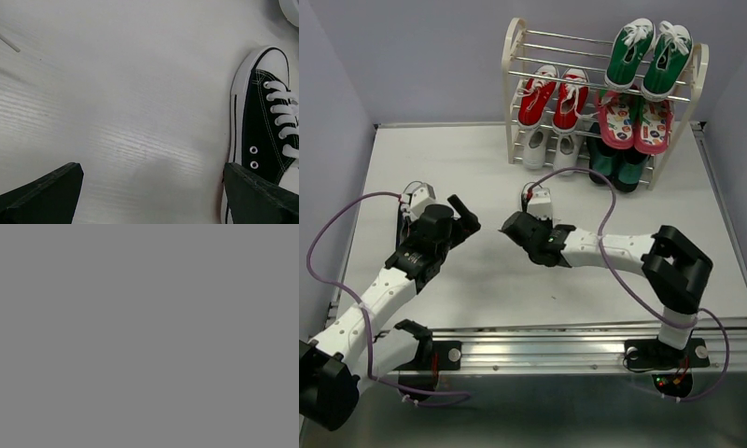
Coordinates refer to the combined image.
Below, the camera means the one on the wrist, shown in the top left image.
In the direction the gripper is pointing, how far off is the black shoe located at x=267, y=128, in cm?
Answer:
11.6 centimeters.
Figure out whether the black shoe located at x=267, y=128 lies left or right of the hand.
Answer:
Right.
